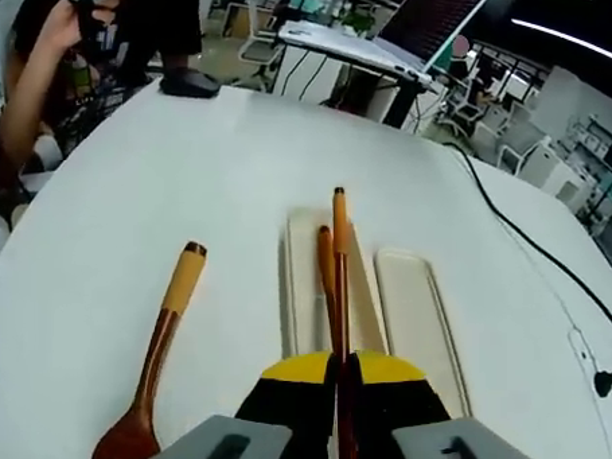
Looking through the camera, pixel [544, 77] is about 337 cm away.
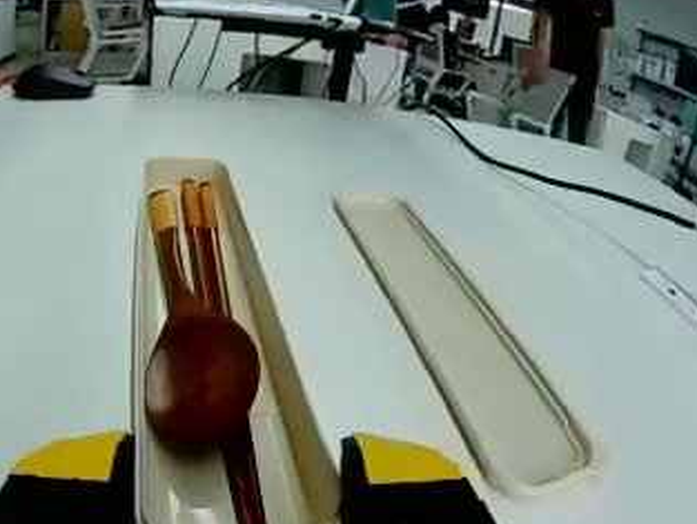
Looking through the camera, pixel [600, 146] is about 284 cm away.
